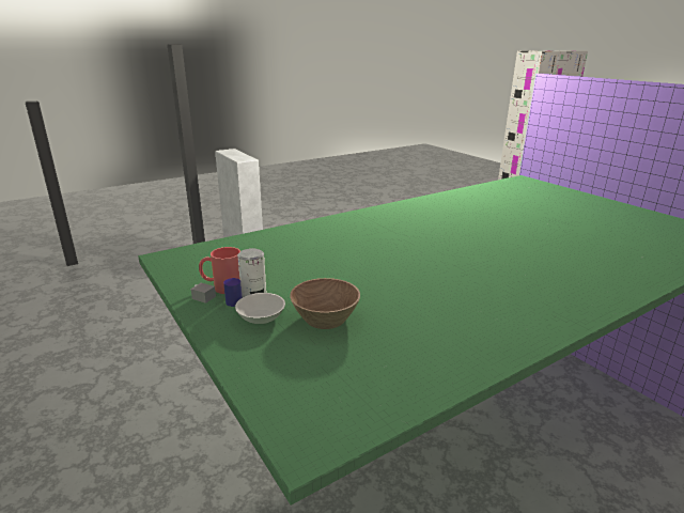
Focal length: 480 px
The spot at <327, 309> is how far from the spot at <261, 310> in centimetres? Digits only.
17

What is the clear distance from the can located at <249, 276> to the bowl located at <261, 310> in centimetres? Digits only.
3

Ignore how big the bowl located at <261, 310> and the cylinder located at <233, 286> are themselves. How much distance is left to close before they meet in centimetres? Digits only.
3

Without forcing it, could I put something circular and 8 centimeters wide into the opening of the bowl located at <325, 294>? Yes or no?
Yes

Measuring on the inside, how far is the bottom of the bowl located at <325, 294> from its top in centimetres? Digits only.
6

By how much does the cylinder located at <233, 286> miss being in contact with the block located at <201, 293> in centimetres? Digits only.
4

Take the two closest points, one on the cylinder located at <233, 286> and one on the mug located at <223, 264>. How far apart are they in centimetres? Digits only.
3

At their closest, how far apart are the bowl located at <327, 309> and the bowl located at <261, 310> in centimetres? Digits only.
2

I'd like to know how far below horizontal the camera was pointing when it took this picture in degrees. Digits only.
25

